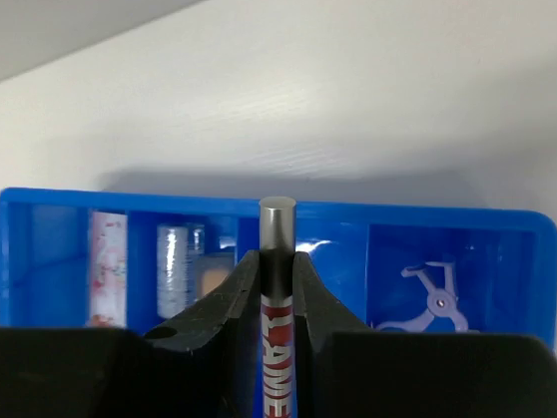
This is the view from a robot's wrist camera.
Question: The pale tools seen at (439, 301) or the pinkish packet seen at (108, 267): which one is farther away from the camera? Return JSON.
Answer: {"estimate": "pinkish packet"}

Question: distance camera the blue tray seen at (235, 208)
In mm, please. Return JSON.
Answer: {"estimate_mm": 229}

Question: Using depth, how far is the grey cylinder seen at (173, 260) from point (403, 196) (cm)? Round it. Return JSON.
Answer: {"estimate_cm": 18}

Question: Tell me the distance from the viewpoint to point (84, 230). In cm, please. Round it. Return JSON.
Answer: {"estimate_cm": 34}

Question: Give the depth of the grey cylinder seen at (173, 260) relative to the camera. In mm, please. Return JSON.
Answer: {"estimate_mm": 292}

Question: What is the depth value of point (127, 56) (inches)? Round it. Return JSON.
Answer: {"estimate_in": 13}

